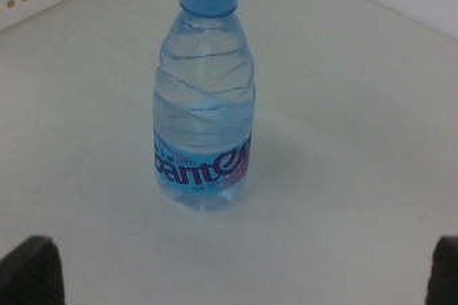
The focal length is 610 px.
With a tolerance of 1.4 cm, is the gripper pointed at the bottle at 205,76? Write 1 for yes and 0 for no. 0
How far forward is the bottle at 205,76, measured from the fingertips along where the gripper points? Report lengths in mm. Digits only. 225
